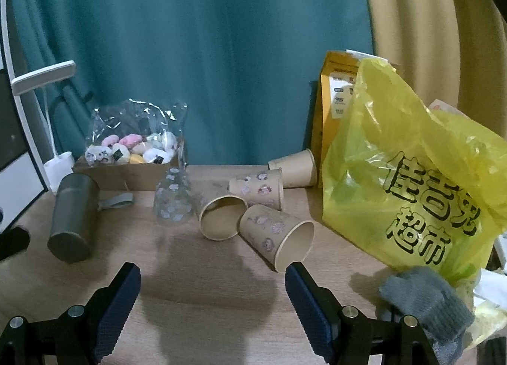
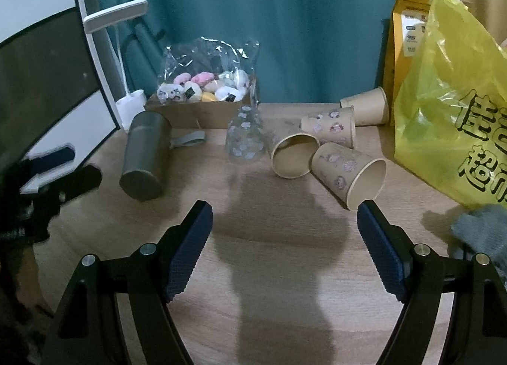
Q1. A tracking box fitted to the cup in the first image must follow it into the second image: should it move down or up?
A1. up

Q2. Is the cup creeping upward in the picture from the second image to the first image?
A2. no

